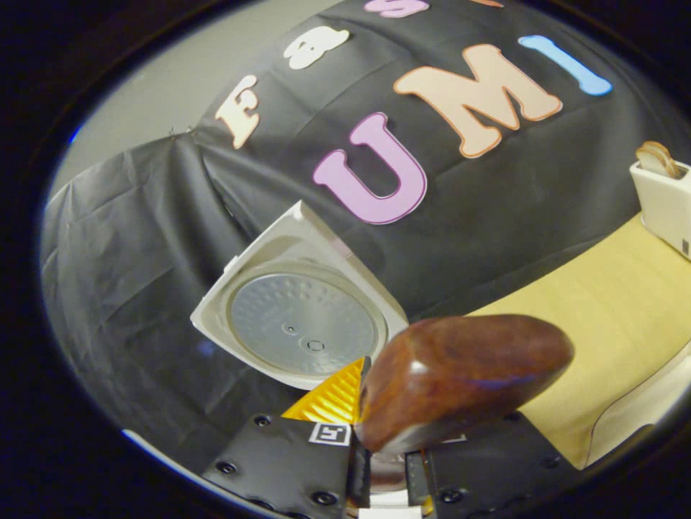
From the camera's viewpoint, is point (271, 350) closer in than point (519, 296)? Write 1 for yes and 0 for no.

1

the camera and point (349, 352) less than 100 millimetres apart? Write 1 for yes and 0 for no.

0

the depth at point (302, 234)?

186 millimetres

Tell me if point (288, 99) is beyond 300 millimetres from the camera. Write 1 for yes and 0 for no.

1

Point (229, 393) — depth?

448 millimetres

What distance is point (503, 117) from the camera at?

371 millimetres

